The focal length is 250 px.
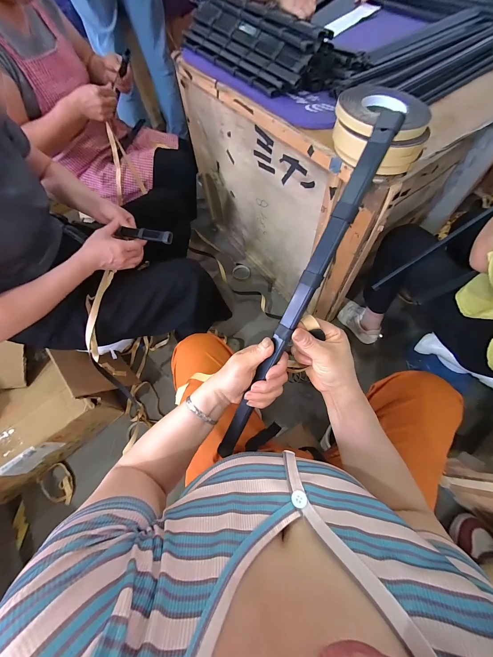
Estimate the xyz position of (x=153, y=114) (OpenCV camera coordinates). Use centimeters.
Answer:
(-57.4, -131.9, 152.4)

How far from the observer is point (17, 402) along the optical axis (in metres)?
0.758

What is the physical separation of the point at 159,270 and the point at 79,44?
0.919 m

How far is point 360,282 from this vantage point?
102.8cm

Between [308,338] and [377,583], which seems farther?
[308,338]

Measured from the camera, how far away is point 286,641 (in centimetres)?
15.7

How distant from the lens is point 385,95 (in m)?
0.451

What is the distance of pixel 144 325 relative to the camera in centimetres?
65.1

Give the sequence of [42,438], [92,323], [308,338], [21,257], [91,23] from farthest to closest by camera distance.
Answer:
1. [91,23]
2. [42,438]
3. [92,323]
4. [21,257]
5. [308,338]

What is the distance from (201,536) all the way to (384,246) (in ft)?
2.892

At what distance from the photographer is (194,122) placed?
0.904m

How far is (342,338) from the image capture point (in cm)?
32.1

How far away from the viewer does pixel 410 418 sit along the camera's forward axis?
0.470 m

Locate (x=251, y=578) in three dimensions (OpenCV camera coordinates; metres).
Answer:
(0.004, 0.188, 0.186)

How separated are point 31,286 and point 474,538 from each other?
1219 millimetres

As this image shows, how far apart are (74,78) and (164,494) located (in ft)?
3.941

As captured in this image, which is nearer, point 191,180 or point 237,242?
point 191,180

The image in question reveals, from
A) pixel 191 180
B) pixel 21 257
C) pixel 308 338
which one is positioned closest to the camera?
pixel 308 338

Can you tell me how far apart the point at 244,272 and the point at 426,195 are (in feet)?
2.488

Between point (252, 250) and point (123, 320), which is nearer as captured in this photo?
point (123, 320)

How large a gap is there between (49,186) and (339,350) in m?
0.787

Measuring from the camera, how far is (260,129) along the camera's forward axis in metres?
0.653

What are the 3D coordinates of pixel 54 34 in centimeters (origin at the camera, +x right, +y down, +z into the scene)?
(-56.8, -87.2, 73.3)
